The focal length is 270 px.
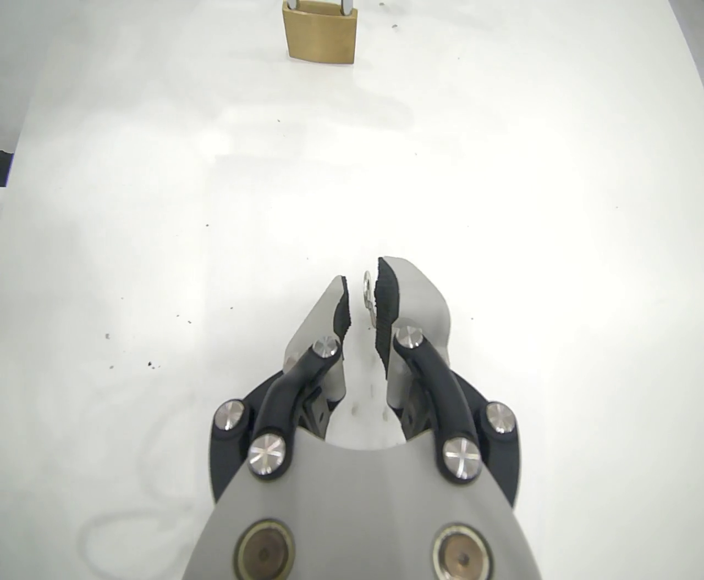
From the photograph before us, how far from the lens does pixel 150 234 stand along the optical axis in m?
0.15

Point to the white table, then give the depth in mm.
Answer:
(496,166), 179 mm

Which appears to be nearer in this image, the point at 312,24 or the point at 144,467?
the point at 144,467

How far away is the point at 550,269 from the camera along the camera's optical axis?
0.17 meters

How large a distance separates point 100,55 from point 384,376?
29.3 centimetres

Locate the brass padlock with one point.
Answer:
(319, 35)

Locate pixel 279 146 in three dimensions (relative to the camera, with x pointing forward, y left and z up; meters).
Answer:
(0.163, 0.051, 0.082)

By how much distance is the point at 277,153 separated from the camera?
0.16m

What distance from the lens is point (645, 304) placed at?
0.579 feet

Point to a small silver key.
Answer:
[367,294]

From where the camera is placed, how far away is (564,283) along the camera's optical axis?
0.559 feet

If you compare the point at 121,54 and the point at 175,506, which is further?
the point at 121,54

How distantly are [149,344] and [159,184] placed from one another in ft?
0.31

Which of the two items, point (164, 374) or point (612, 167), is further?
point (612, 167)

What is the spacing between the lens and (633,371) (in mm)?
167

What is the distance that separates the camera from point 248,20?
0.18 m

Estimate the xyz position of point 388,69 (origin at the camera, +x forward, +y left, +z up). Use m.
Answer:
(0.182, -0.019, 0.147)

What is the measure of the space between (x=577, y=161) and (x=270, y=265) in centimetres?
22.9

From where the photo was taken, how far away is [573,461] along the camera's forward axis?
15.1 cm

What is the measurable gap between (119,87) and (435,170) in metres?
0.22
